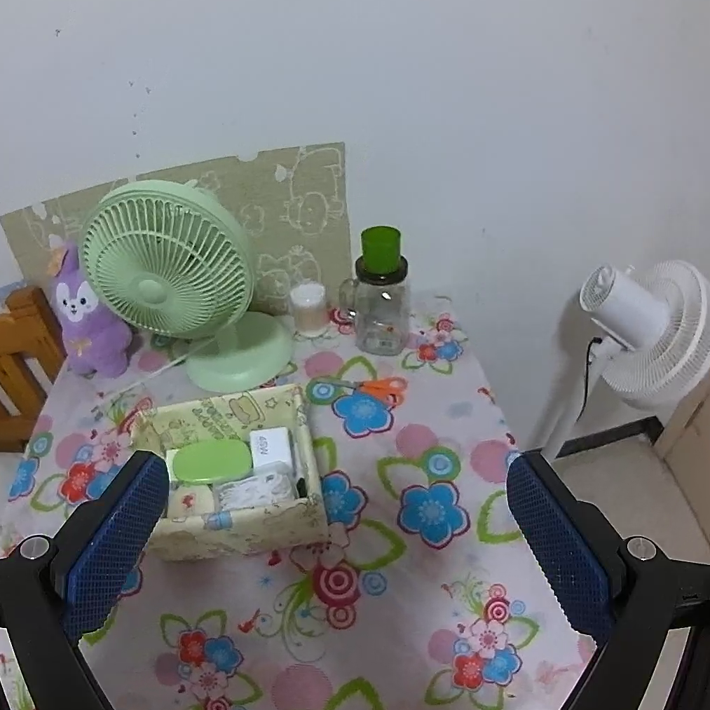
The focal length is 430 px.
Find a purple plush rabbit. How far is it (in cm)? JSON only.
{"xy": [96, 338], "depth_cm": 61.2}
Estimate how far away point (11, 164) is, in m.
0.505
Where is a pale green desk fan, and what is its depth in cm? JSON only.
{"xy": [162, 252], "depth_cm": 40.9}
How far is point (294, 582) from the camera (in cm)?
39.3
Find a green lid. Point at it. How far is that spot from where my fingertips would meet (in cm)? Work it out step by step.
Where the fingertips would meet: at (340, 454), depth ≈ 12.9 cm
Green lid: at (380, 240), depth ≈ 54.0 cm
Ahead = object depth - fingertip depth = 54.0 - 12.9 = 41.1 cm
Right of the fingertips ≈ 5.5 cm
Down from the fingertips ≈ -15.8 cm
Distance = √(ahead² + right² + down²) = √(41.1² + 5.5² + (-15.8)²) = 44.4 cm
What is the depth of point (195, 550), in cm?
39.0
